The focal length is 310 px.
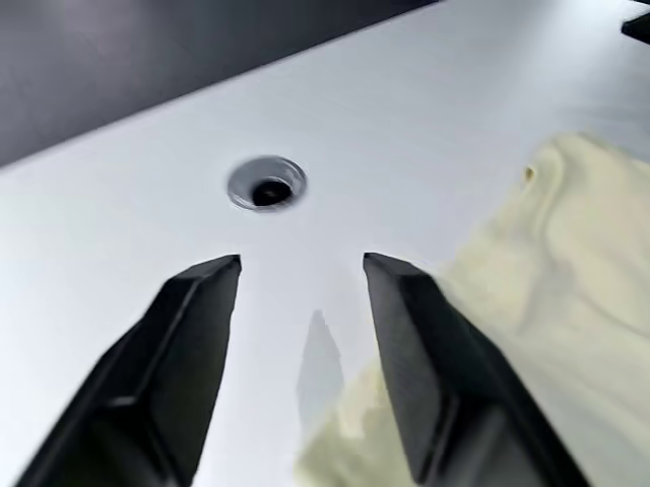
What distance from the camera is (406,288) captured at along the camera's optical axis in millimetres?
68

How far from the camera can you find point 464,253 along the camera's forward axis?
7.47 inches

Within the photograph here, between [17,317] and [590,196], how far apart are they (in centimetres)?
36.9

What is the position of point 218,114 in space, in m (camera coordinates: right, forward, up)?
(-0.095, 0.281, 0.130)

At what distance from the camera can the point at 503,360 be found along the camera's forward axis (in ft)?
0.19

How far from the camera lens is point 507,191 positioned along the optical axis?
0.22 meters

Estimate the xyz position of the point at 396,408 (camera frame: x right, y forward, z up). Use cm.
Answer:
(1.7, 7.1, -3.5)

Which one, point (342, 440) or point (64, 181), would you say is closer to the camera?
point (342, 440)

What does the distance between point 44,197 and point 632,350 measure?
0.38m

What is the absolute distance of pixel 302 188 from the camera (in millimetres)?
227

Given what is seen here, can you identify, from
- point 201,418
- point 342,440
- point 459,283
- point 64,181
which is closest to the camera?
point 201,418

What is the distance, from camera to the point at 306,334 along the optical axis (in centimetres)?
16.2

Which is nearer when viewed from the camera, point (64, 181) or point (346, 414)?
point (346, 414)

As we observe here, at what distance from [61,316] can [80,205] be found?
0.293ft

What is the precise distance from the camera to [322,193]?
0.22 metres

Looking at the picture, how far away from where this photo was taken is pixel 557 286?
0.572ft

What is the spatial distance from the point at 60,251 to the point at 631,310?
13.30 inches

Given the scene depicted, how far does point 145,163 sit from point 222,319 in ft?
0.71

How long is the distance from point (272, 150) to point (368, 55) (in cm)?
19.1

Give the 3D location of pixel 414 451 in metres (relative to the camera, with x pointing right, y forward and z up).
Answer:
(0.019, 0.064, -0.040)

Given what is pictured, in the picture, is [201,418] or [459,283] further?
[459,283]

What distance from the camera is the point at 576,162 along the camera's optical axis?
23.6 cm

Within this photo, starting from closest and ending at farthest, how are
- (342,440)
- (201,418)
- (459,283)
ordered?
(201,418)
(342,440)
(459,283)
